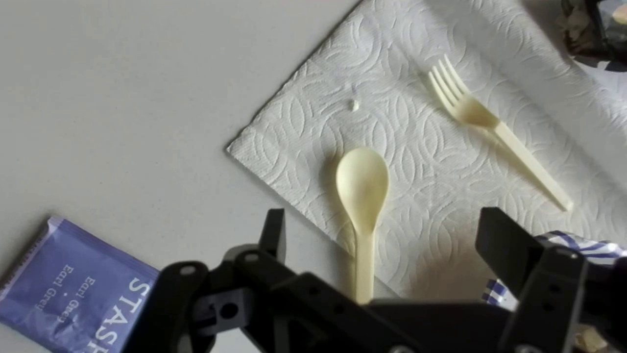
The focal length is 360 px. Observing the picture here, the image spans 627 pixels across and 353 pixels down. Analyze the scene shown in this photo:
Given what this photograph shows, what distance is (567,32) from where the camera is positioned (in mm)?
272

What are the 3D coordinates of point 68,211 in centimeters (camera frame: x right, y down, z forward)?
(-14.0, 1.8, 20.4)

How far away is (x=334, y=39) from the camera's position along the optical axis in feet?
0.800

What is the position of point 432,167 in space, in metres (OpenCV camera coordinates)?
(0.081, -0.008, 0.251)

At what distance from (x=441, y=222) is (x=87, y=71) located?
0.243 meters

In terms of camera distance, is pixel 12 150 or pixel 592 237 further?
pixel 592 237

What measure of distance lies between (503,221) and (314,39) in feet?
0.553

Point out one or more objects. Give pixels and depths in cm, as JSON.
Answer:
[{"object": "white embossed paper napkin", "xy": [417, 196], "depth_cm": 24.7}, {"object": "spoon", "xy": [364, 220], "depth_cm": 23.1}, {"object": "flat purple-blue tea packet", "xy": [73, 294], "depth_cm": 19.5}, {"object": "tiny white crumb", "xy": [355, 105], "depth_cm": 24.2}, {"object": "matching cream-white fork", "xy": [509, 140], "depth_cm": 25.6}]

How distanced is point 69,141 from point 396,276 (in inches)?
8.48

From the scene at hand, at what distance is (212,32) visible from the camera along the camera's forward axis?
9.02 inches

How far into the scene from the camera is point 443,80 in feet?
0.824

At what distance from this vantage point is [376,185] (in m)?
0.236

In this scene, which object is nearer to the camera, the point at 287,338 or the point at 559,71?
the point at 287,338

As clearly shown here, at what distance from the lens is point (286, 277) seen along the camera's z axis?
101mm

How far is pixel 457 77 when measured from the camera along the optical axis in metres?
0.255

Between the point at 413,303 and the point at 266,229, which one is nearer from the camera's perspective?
the point at 413,303

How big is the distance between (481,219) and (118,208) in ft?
0.637

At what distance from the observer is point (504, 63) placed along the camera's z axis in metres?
0.266
